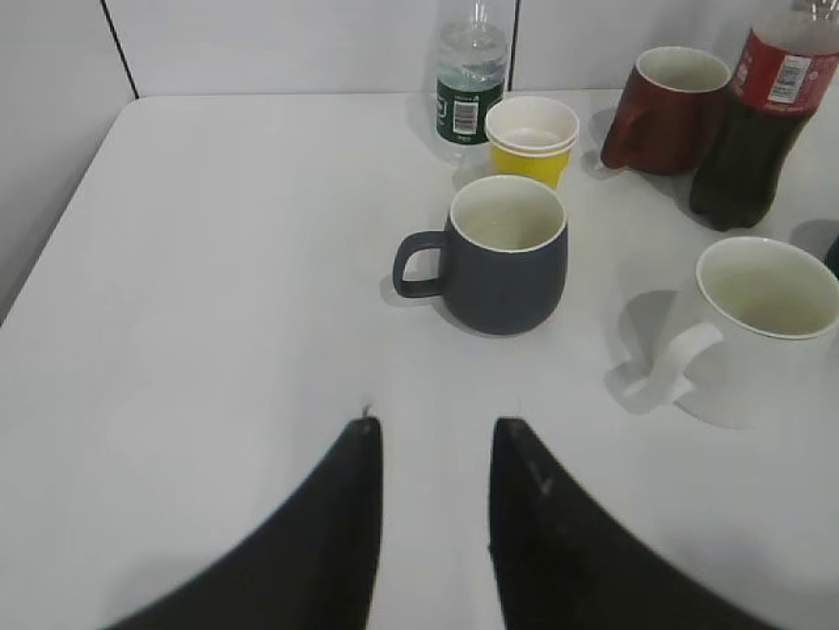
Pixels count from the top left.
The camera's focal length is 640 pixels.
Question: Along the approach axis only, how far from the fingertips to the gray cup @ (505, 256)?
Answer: 10.7 in

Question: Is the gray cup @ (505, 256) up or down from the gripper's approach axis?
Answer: down

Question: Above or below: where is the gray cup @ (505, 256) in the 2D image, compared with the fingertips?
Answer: above

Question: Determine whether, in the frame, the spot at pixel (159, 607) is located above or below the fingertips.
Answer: below

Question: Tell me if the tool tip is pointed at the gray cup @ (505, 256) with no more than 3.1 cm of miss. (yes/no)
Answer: no

